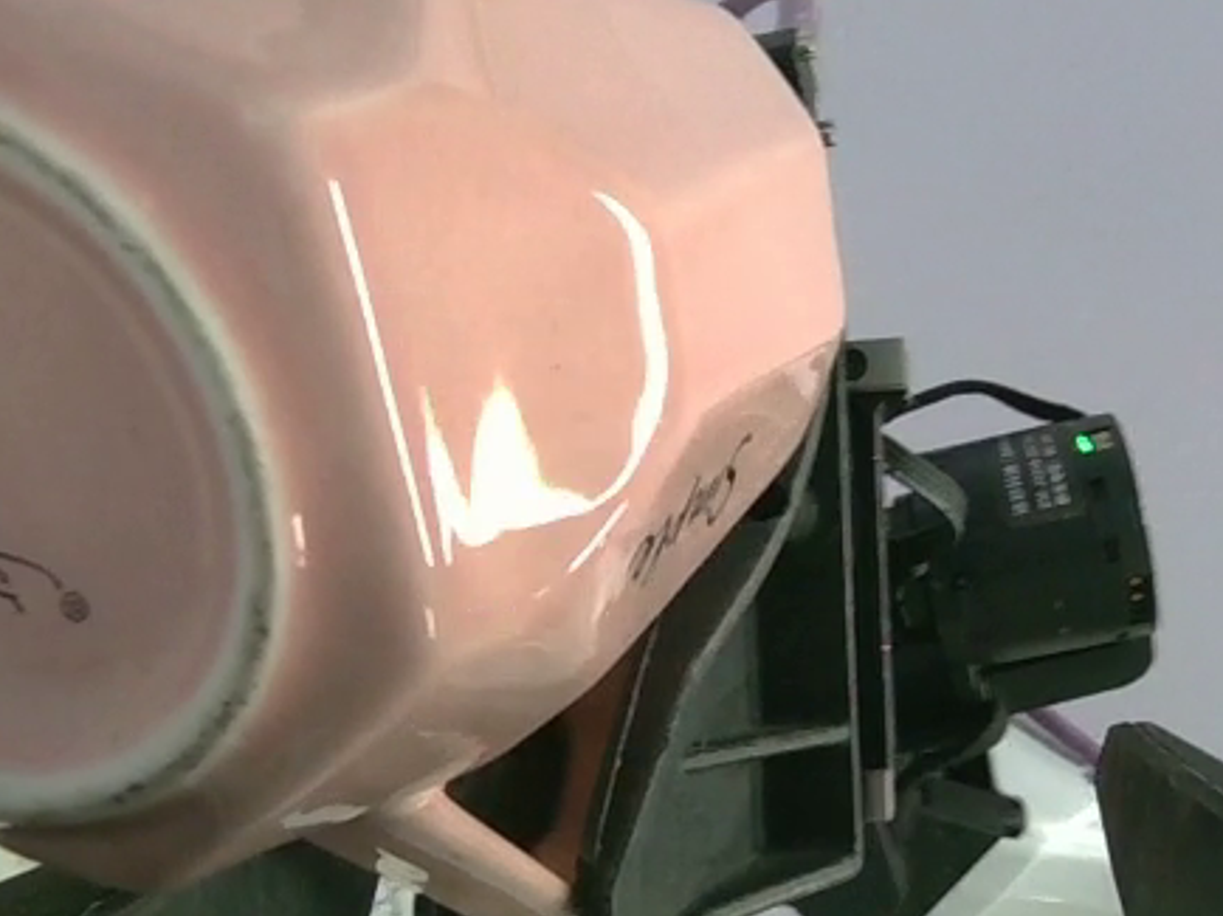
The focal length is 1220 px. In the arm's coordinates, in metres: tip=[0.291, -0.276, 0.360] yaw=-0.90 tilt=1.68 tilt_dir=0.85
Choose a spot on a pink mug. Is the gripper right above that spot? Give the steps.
Pink mug: at (212, 300)
Where the gripper would land: (645, 775)
Gap right in the image ≈ -0.082 m
Gap up in the image ≈ -0.049 m (measured parallel to the ground, though from here the point appears above the landing spot)
Image right, in the arm's axes = (cos(yaw), sin(yaw)) = (cos(-0.90), sin(-0.90)) = (0.622, -0.783)
Image up, in the arm's axes = (-sin(yaw), cos(yaw)) = (0.783, 0.622)
Move = gap right × image right + gap up × image up = -0.082 × (0.622, -0.783) + (-0.049) × (0.783, 0.622) = (-0.089, 0.034) m
Target = tip + move = (0.291, -0.276) + (-0.089, 0.034) = (0.202, -0.242) m
Distance to move = √((-0.089)² + 0.034²) = 0.095 m
Lined up (within 0.02 m)? 0.095 ≥ 0.02, so no
